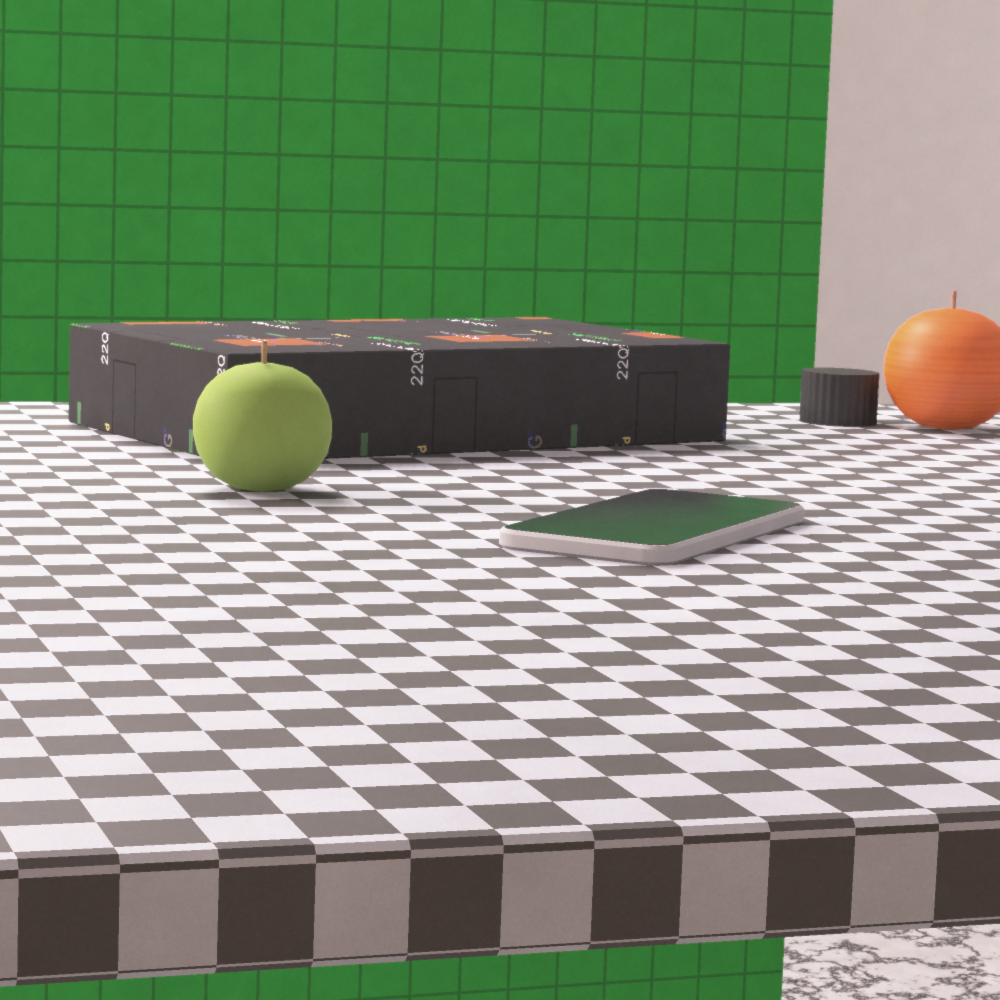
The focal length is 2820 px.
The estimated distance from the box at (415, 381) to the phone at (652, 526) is 0.3 metres.
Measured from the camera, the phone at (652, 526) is 1.1 metres away.
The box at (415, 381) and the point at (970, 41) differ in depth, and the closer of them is the box at (415, 381).
